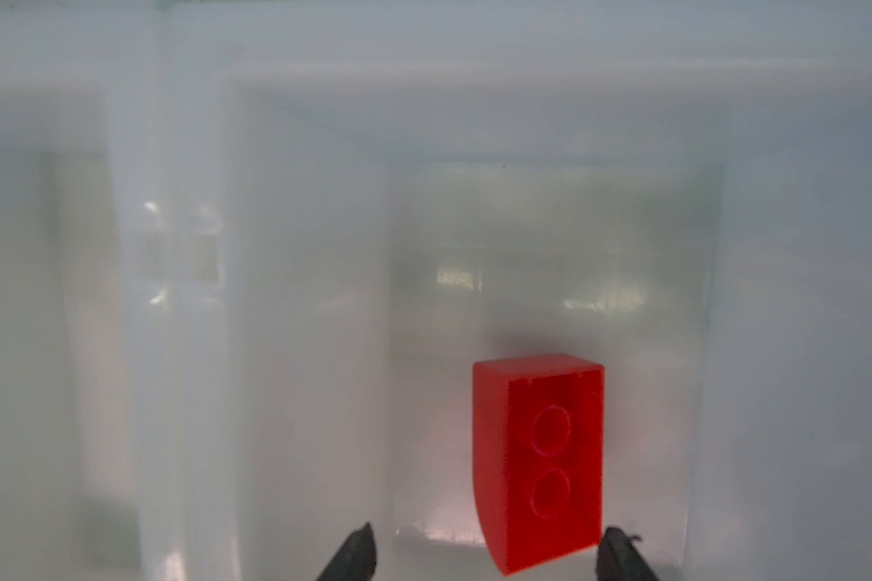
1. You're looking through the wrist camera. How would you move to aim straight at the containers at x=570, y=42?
Right by 0.013 metres, up by 0.089 metres.
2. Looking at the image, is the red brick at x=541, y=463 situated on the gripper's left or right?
Right.
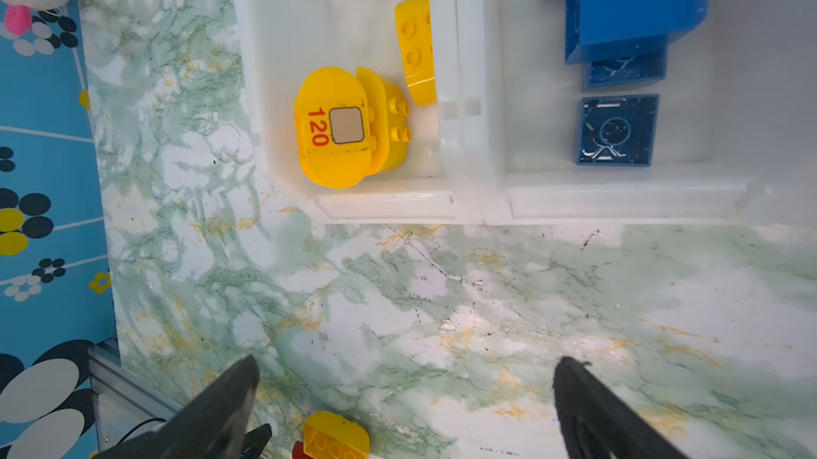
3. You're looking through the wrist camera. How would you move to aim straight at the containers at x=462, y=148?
Right by 0.027 metres, up by 0.048 metres.
